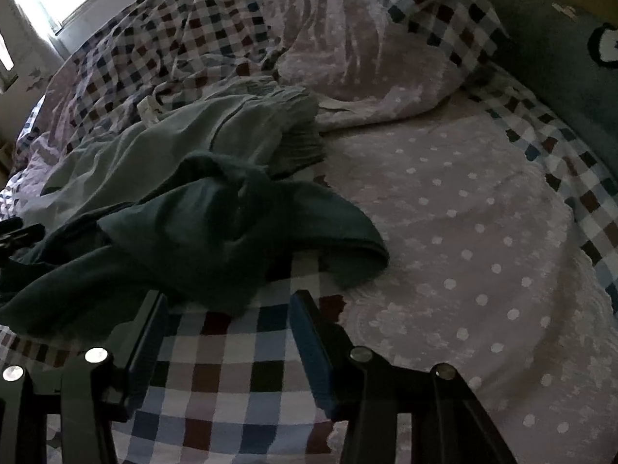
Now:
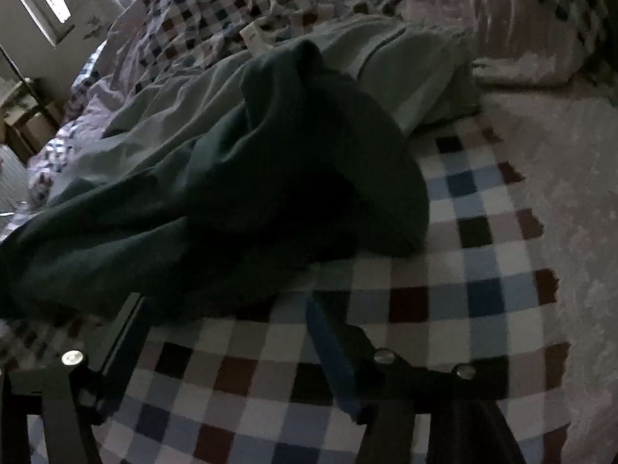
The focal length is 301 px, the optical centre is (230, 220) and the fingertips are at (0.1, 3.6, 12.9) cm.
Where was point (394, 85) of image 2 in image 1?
[237, 152]
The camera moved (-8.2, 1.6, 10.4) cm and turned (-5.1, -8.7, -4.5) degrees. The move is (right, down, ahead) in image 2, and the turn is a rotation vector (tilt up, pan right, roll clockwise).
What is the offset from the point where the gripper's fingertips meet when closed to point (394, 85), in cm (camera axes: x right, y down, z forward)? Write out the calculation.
Same point in image 1: (237, 152)
Lens distortion: too large to triangulate
Depth ≈ 21.6 cm
Right of the camera ≈ 14.4 cm
Down from the camera ≈ -11.9 cm
From the fingertips = (right, down, depth) - fingertips = (14.4, -11.9, 21.6) - (0.1, 3.6, 12.9) = (14.3, -15.5, 8.7) cm
Between the fingers? no
